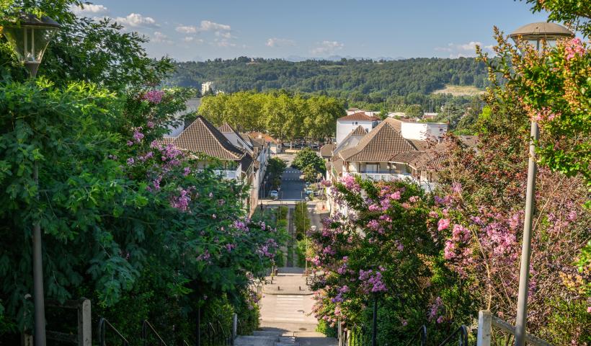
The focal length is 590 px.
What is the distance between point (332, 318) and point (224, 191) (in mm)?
8148

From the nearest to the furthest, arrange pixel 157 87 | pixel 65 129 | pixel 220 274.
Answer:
pixel 65 129, pixel 220 274, pixel 157 87

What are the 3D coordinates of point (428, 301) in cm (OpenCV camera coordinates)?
(253, 244, 1120)

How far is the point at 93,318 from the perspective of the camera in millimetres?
7812

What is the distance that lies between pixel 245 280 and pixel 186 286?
3.78ft

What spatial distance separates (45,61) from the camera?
970 cm

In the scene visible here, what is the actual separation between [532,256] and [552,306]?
0.80 meters

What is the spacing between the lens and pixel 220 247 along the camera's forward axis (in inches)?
284

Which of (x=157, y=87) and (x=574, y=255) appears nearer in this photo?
(x=574, y=255)

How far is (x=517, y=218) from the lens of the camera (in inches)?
363

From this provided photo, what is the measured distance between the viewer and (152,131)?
470 inches

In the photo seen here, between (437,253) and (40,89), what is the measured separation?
26.5 feet

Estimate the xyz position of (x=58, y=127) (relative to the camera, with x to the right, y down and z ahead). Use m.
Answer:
(-2.30, -0.44, 5.74)

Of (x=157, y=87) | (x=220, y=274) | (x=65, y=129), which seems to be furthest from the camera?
(x=157, y=87)

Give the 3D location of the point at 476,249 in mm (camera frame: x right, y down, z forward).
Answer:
(2838, 1207, 9273)

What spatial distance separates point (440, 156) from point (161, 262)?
24.2ft

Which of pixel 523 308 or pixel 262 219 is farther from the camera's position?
pixel 262 219

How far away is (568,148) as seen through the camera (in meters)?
8.53

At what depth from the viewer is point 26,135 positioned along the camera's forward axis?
211 inches

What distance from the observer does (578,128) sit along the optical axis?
5.12 meters

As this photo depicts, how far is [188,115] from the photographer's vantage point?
1375cm

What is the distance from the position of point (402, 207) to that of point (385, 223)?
498 mm

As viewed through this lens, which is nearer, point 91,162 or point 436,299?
point 91,162
